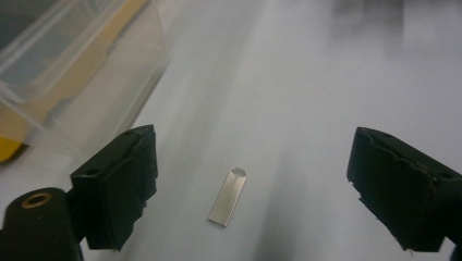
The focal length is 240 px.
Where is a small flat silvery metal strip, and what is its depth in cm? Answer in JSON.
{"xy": [228, 196], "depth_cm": 15.5}
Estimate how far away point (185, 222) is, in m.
0.15
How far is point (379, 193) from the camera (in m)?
0.08
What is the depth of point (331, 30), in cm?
23.8
